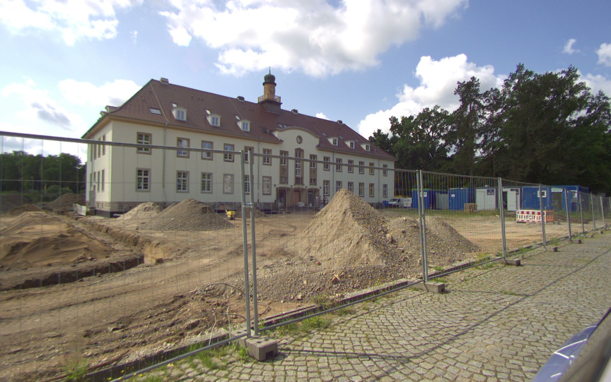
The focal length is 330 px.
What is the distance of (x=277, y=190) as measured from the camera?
4704 centimetres

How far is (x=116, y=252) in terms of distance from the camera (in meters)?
11.9

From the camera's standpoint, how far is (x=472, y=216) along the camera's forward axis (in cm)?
3372

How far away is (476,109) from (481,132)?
14.2ft

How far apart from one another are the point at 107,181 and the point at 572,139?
2412 inches

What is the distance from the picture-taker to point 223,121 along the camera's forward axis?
1716 inches

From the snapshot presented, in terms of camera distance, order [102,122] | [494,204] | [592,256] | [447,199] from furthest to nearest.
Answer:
[447,199]
[494,204]
[102,122]
[592,256]

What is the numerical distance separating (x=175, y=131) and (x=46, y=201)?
40.2 metres

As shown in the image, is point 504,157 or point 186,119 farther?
point 504,157

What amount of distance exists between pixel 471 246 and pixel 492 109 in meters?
57.6

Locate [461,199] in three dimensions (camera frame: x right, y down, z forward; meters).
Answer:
(19.46, 1.04, 41.77)

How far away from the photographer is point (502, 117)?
61220 mm

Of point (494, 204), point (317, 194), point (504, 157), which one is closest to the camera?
point (494, 204)

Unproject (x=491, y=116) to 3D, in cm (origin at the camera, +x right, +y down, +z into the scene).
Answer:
(3286, -1272, 5906)

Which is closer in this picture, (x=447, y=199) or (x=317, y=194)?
(x=447, y=199)

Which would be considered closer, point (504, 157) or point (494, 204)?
point (494, 204)

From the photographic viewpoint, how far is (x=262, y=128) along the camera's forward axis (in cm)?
4793

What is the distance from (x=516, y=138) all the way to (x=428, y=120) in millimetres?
26097

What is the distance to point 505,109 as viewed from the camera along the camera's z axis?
6486 centimetres

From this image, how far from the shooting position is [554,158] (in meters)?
50.1

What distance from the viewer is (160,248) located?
14418 mm

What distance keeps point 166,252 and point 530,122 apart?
55.8 m

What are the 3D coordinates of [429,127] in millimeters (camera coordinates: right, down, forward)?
(28506, -14148, 77003)
